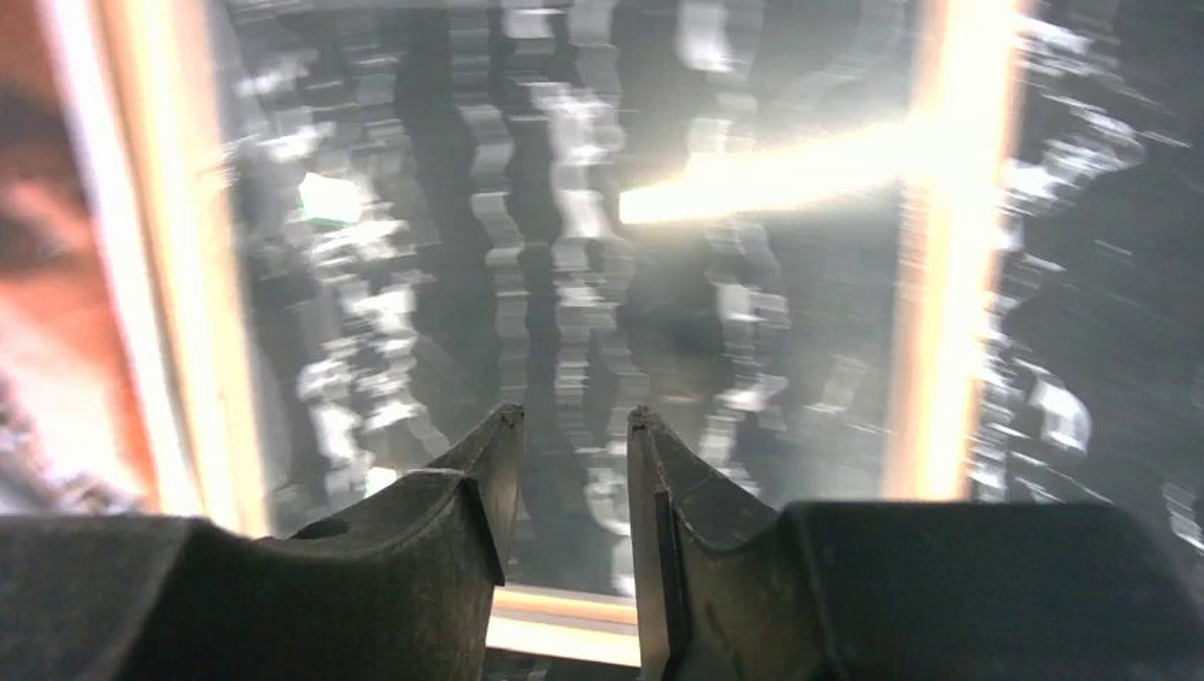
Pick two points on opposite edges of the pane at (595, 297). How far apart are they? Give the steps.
Actual size ≈ 28.5 cm
Edge pixels: (246, 297), (893, 297)
Apparent size = 893 - 246 = 647 px
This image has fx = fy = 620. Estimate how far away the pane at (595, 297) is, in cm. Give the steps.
Depth = focal length * actual size / apparent size = 620 * 28.5 / 647 = 27.3 cm
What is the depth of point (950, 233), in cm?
22.3
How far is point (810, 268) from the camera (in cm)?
23.6
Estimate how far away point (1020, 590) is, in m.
0.031
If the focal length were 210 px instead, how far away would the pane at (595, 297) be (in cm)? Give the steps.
Depth = focal length * actual size / apparent size = 210 * 28.5 / 647 = 9.3 cm
